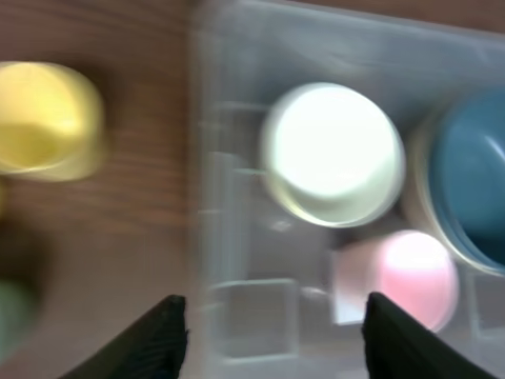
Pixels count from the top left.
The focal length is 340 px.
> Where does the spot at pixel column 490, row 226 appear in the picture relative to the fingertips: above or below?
Above.
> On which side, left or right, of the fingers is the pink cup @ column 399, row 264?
Right.
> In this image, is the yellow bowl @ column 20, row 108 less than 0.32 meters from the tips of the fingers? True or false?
True.
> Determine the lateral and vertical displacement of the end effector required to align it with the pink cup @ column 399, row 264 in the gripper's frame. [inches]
Right 4.1 inches, then down 3.8 inches.
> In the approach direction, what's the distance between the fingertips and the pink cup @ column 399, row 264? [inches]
Roughly 5.6 inches.
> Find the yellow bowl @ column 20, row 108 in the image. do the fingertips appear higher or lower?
Lower.
